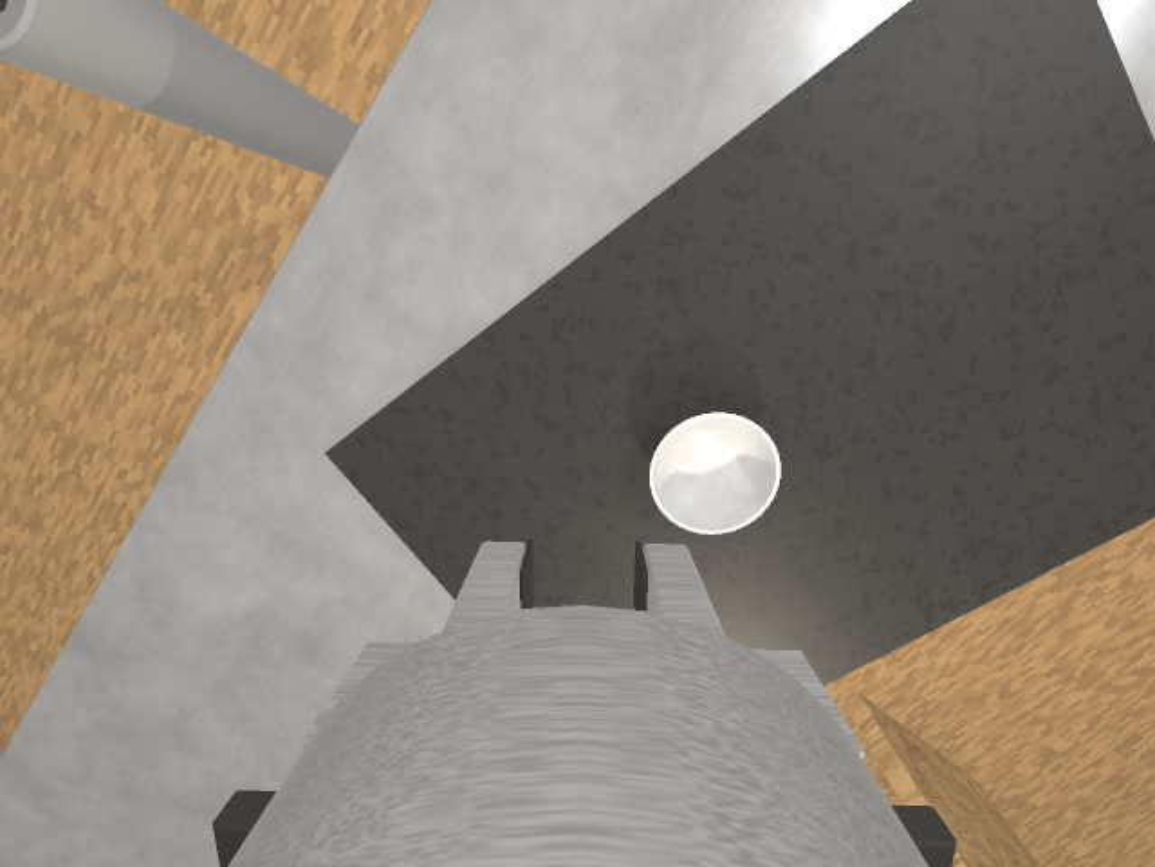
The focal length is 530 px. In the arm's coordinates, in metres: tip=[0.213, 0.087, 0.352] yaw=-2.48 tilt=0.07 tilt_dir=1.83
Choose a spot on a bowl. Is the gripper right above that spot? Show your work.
Bowl: at (715, 474)
Where the gripper would land: (595, 387)
Error right in the image ≈ 0.095 m
Error up in the image ≈ -0.067 m
Image right, in the arm's axes = (cos(yaw), sin(yaw)) = (cos(-2.48), sin(-2.48)) = (-0.789, -0.614)
Image up, in the arm's axes = (-sin(yaw), cos(yaw)) = (0.614, -0.789)
Move = error right * image right + error up * image up = 0.095 * (-0.789, -0.614) + (-0.067) * (0.614, -0.789) = (-0.116, -0.005) m
New position = tip + move = (0.213, 0.087) + (-0.116, -0.005) = (0.097, 0.082) m
Distance to move = sqrt((-0.116)^2 + (-0.005)^2) = 0.116 m
Lined up (within 0.02 m)? 0.116 >= 0.02, so no
